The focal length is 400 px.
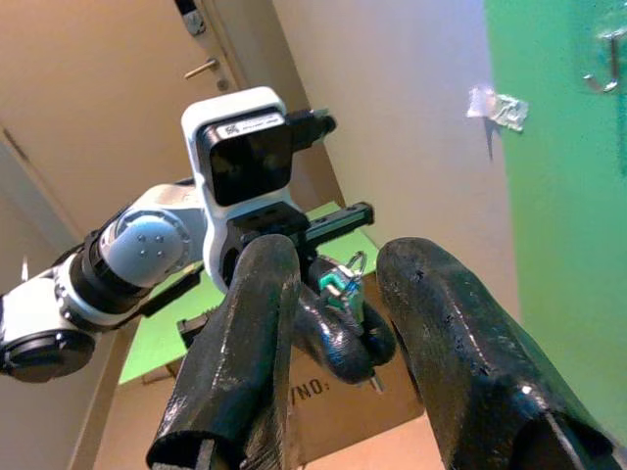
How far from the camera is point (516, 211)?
333 mm

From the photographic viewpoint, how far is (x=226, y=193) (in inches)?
7.45

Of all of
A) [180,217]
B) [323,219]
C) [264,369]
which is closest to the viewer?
[264,369]

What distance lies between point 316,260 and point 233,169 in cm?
5.7

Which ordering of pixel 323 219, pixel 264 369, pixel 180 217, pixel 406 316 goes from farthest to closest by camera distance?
pixel 180 217 > pixel 323 219 > pixel 406 316 > pixel 264 369

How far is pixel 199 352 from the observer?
6.2cm

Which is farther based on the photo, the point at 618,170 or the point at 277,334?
the point at 618,170

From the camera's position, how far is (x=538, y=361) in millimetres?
59

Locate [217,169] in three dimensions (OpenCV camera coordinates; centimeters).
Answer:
(-4.3, -2.8, 17.8)

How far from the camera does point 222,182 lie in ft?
0.603

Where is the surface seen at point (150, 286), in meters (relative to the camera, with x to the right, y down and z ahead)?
(-0.117, 0.039, 0.284)

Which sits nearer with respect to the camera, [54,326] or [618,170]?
[618,170]

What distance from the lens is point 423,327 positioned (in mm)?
77

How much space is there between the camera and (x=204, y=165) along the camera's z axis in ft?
0.584

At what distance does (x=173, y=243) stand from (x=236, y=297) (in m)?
0.211

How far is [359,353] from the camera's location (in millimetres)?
123

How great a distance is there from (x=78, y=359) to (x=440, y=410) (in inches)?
11.84

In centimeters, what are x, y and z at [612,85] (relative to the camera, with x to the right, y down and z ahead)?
(15.8, -7.8, 20.5)

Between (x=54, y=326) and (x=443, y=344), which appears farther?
(x=54, y=326)

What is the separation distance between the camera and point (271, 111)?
18.2 centimetres

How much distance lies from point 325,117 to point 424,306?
14.3 cm

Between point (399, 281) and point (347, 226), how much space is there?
13.0 centimetres
